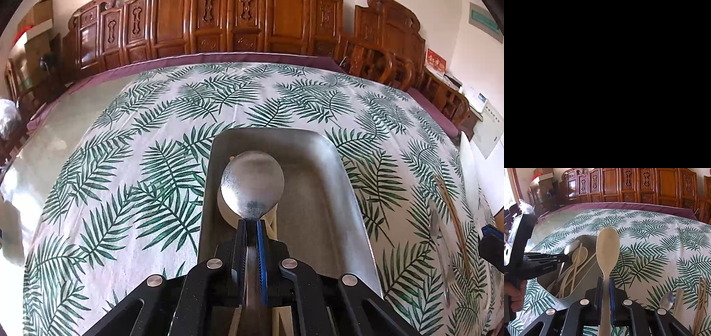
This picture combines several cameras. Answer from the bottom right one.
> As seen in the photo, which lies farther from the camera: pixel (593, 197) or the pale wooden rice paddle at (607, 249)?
pixel (593, 197)
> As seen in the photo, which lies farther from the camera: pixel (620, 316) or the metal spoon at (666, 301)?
the metal spoon at (666, 301)
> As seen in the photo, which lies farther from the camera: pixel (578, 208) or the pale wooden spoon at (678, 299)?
pixel (578, 208)
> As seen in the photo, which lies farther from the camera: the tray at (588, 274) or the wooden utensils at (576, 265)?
the wooden utensils
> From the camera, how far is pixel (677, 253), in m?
about 0.291 m
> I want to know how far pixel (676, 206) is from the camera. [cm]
about 92.8 cm
